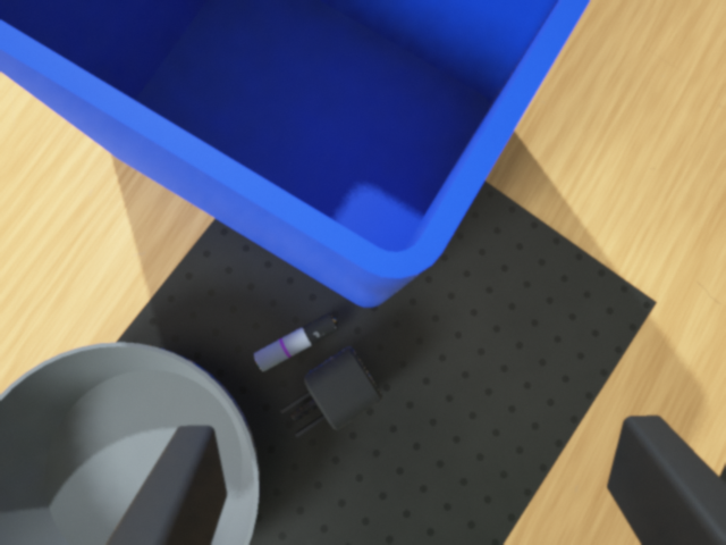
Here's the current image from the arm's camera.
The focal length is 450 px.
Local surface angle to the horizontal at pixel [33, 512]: 62 degrees
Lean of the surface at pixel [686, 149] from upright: 90 degrees
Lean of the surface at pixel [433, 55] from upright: 0 degrees
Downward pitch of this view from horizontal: 83 degrees
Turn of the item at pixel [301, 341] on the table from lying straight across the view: 29 degrees
